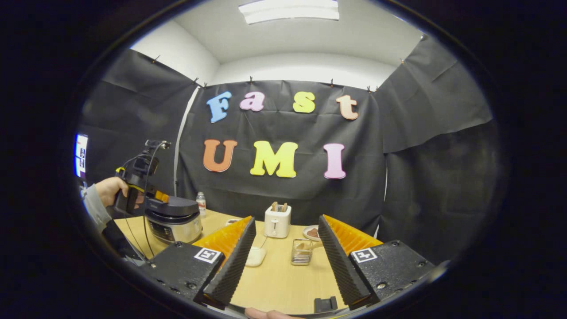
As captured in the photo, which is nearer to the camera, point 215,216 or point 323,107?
point 215,216

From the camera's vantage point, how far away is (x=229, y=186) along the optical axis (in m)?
1.082

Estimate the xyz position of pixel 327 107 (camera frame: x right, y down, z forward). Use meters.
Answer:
(0.379, -0.552, 1.165)

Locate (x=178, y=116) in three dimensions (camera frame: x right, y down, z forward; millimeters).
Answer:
(-1053, -511, 1052)

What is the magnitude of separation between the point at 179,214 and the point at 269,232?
462mm

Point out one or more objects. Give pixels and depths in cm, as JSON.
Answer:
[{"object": "rice cooker", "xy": [175, 219], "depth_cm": 34.9}]

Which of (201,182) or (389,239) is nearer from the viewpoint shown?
(389,239)

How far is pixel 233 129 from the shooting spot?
1162mm

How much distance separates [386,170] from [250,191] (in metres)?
1.150

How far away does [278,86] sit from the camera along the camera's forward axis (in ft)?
3.951

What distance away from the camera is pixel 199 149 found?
1127 mm

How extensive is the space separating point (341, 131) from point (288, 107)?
51.4 cm

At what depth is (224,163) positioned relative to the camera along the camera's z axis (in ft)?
3.660

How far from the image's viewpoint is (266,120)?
1.163 meters

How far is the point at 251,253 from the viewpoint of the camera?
44.8 cm

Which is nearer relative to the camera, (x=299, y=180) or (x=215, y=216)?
(x=215, y=216)

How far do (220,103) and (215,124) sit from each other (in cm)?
26.6

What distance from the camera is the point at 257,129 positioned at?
1.165 metres
